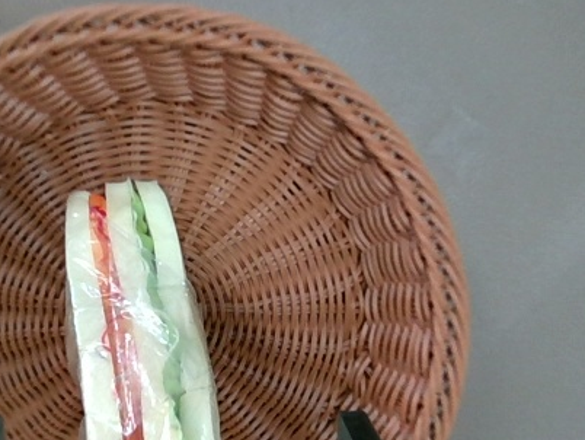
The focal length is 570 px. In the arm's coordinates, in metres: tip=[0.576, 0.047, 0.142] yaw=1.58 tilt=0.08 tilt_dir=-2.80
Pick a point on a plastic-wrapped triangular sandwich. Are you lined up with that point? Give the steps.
Plastic-wrapped triangular sandwich: at (137, 362)
Going straight down, the gripper lands at: (182, 333)
Offset right in the image ≈ -0.016 m
Offset up in the image ≈ -0.008 m
Image right, in the arm's axes = (cos(yaw), sin(yaw)) = (cos(1.58), sin(1.58)) = (-0.009, 1.000)
Image up, in the arm's axes = (-sin(yaw), cos(yaw)) = (-1.000, -0.009)
Move = offset right × image right + offset up × image up = -0.016 × (-0.009, 1.000) + (-0.008) × (-1.000, -0.009) = (0.008, -0.016) m
Goal = tip + move = (0.576, 0.047) + (0.008, -0.016) = (0.584, 0.031) m
Distance to move = √(0.008² + (-0.016)²) = 0.018 m
Lined up (within 0.02 m)? 0.018 < 0.02, so yes
